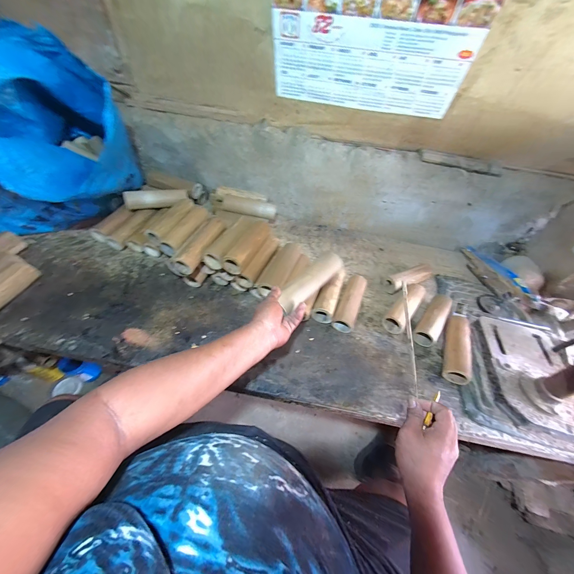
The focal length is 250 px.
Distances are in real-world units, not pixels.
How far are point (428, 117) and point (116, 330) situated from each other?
3.294 ft

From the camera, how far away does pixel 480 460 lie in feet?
2.712

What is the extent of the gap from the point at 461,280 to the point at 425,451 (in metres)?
0.696

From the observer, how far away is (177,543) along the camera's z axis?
230 millimetres

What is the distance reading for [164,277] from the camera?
0.711 meters

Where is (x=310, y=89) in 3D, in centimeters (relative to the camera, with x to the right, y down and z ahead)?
(6.7, -56.1, 70.0)

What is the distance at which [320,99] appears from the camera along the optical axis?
2.340 ft

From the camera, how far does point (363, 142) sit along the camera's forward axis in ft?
2.772

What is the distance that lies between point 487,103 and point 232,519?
97.9cm

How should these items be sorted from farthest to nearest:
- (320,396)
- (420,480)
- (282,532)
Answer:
1. (320,396)
2. (420,480)
3. (282,532)

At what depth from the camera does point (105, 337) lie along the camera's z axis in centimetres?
59.1

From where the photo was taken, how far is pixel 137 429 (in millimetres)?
299

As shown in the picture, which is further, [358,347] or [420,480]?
[358,347]

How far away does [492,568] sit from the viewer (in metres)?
0.785

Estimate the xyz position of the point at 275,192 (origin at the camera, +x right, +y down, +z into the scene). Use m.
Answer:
(-0.044, -0.355, 0.927)

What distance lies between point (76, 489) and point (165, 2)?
1.004 meters

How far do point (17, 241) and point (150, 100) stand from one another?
59.9 cm

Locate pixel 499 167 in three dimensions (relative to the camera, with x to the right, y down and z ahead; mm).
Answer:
(683, -383, 792)

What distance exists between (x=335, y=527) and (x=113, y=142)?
855 mm

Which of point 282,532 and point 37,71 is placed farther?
point 37,71

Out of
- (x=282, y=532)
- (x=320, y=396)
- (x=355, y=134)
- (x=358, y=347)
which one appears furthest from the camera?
(x=355, y=134)

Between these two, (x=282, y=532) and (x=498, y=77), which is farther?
(x=498, y=77)

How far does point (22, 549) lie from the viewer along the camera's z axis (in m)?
0.163
